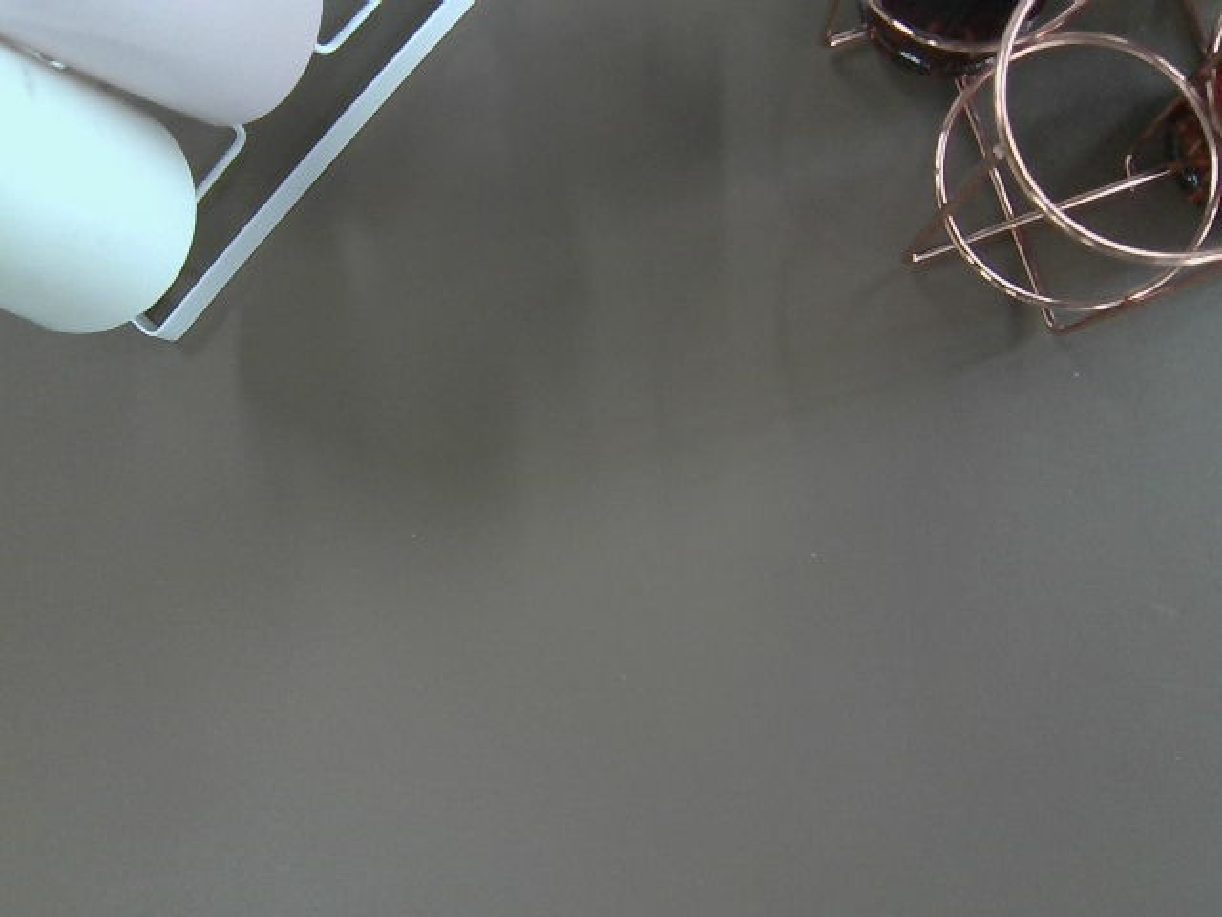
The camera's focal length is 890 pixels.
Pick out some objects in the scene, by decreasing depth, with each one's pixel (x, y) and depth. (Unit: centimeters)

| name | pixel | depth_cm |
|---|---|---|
| white metal rack | [168, 321] | 35.9 |
| copper wire rack | [1075, 163] | 33.5 |
| white cup | [212, 62] | 25.2 |
| white cup | [98, 197] | 24.3 |

